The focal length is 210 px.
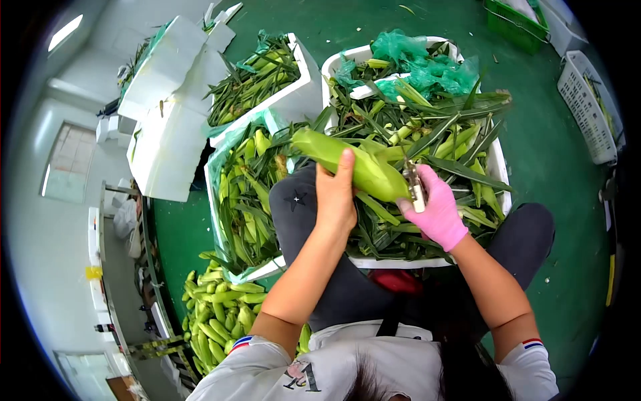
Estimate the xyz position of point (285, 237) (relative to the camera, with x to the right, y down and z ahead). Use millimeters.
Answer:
(-74, 92, 457)

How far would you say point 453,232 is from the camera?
261 millimetres

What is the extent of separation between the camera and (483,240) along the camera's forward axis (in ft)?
1.17

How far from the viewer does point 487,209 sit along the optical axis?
399 mm

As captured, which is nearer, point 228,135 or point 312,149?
point 312,149

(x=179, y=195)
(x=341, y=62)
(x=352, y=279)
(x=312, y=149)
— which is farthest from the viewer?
(x=179, y=195)

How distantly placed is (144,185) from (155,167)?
5.68 inches

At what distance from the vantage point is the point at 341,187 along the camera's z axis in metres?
0.30

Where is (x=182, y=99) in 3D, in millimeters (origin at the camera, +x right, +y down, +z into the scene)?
(-789, -568, 905)

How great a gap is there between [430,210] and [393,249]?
26.3 centimetres

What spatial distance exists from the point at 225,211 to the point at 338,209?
0.52m

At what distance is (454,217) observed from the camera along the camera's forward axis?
26.3 centimetres

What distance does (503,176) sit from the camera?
33.7 cm

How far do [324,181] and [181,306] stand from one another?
81.36 inches

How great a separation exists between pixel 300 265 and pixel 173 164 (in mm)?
1117

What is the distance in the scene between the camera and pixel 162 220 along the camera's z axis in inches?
67.81

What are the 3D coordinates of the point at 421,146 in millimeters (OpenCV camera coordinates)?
(243, -119, 424)

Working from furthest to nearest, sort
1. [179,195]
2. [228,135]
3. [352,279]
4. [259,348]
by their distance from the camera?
1. [179,195]
2. [228,135]
3. [352,279]
4. [259,348]

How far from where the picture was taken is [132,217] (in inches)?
69.52

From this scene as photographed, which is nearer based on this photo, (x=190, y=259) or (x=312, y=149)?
(x=312, y=149)

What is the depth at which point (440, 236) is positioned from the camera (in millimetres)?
268

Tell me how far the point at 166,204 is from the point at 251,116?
1630 millimetres

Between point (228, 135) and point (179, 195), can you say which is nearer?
point (228, 135)
